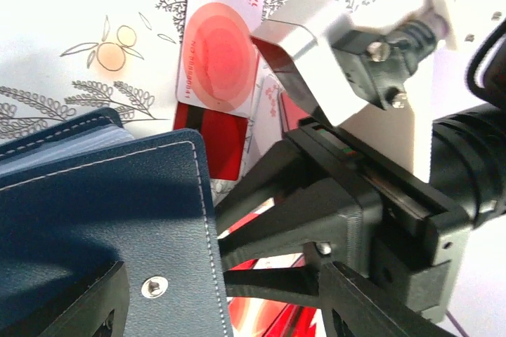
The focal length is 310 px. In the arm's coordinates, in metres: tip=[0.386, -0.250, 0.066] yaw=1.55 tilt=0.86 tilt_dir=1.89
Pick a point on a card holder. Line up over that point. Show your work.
Card holder: pixel (20, 231)
Going straight down, the gripper lands at: (131, 232)
Offset right in the image ≈ -0.046 m
Offset up in the image ≈ 0.022 m
Image right, in the arm's axes = (cos(yaw), sin(yaw)) = (cos(1.55), sin(1.55)) = (0.021, 1.000)
Image up, in the arm's axes = (-sin(yaw), cos(yaw)) = (-1.000, 0.021)
Move = offset right × image right + offset up × image up = -0.046 × (0.021, 1.000) + 0.022 × (-1.000, 0.021) = (-0.023, -0.046) m
Goal = tip + move = (0.386, -0.250) + (-0.023, -0.046) = (0.363, -0.296) m
Distance to move = √((-0.023)² + (-0.046)²) = 0.051 m
Lined up to begin with (within 0.02 m)? 0.051 ≥ 0.02, so no
